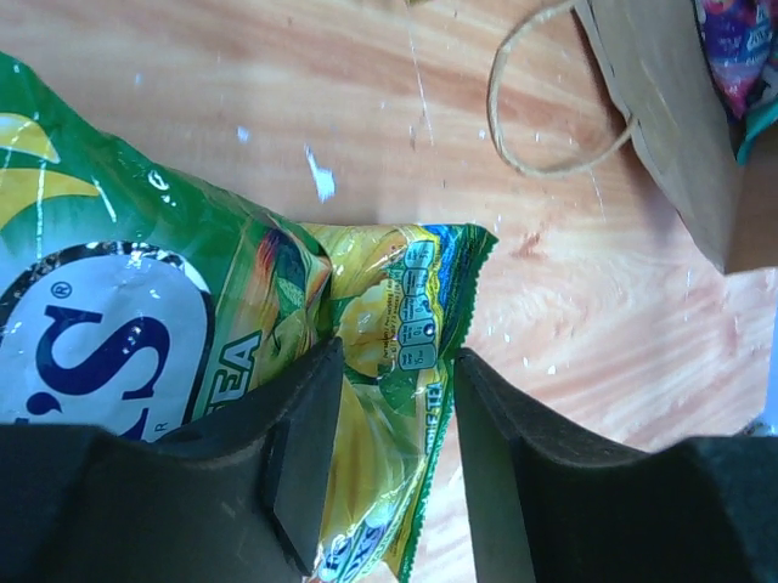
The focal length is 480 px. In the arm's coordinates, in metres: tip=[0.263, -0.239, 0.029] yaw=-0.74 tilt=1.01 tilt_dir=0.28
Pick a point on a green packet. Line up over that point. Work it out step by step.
Green packet: at (158, 294)
Going straight down, the gripper lands at: (394, 354)
Error right in the picture ≈ -0.072 m
Error up in the picture ≈ 0.021 m
Picture right, in the arm's axes = (cos(yaw), sin(yaw)) = (cos(-0.74), sin(-0.74)) = (0.738, -0.674)
Picture up, in the arm's axes = (-sin(yaw), cos(yaw)) = (0.674, 0.738)
Move = error right × picture right + error up × picture up = -0.072 × (0.738, -0.674) + 0.021 × (0.674, 0.738) = (-0.039, 0.064) m
Target = tip + move = (0.263, -0.239) + (-0.039, 0.064) = (0.224, -0.175) m
Distance to move = √((-0.039)² + 0.064²) = 0.075 m
Lined up before moving (within 0.02 m)? 0.075 ≥ 0.02, so no
